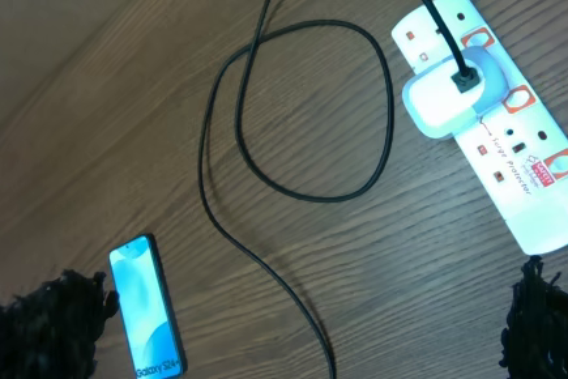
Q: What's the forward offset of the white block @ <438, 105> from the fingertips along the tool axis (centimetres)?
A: 21.1 cm
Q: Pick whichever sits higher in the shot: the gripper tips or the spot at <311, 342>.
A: the gripper tips
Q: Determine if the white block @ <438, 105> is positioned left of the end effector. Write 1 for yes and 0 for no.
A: 0
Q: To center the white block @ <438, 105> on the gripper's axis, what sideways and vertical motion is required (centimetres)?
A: 8.9 cm to the right and 2.9 cm down
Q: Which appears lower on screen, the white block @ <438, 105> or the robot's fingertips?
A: the robot's fingertips
